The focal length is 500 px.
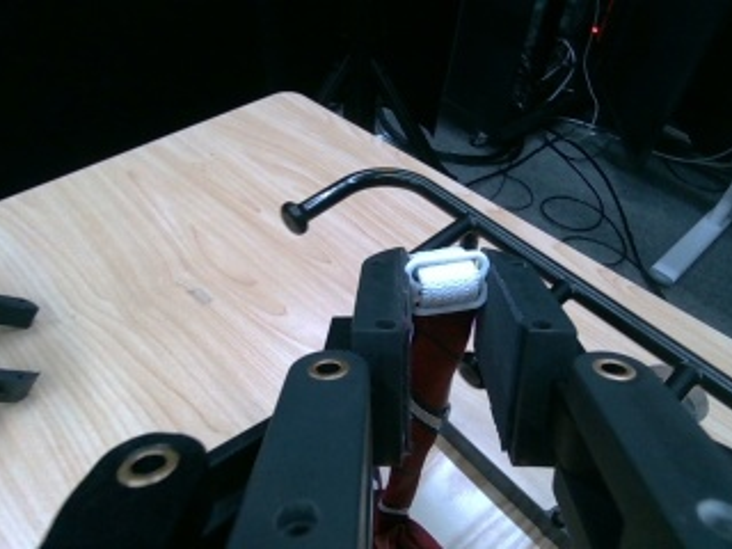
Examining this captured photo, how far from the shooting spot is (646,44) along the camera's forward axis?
4.575ft

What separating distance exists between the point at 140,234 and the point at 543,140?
159.6 cm

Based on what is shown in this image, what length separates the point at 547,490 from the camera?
0.988 ft

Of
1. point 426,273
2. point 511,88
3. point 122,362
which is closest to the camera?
point 426,273

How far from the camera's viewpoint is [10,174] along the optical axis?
1.08 metres

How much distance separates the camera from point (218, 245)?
1.485 feet

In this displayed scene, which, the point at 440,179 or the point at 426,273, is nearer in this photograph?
the point at 426,273

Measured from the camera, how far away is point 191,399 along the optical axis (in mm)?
348

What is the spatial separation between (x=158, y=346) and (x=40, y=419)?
0.08 metres

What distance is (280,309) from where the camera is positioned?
1.317ft

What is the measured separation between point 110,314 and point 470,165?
1389 millimetres

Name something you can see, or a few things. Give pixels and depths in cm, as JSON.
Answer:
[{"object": "red strap", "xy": [435, 348], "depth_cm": 12.2}, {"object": "white clip", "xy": [444, 277], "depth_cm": 10.0}]

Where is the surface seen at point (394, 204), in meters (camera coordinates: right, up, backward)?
(0.029, 0.069, -0.492)

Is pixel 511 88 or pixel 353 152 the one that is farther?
pixel 511 88

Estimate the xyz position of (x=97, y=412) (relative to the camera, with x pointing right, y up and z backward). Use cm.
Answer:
(-17.7, -9.2, -34.2)

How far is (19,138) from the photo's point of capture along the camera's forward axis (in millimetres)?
1055

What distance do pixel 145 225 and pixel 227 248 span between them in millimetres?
87

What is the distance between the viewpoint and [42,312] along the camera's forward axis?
40.2cm
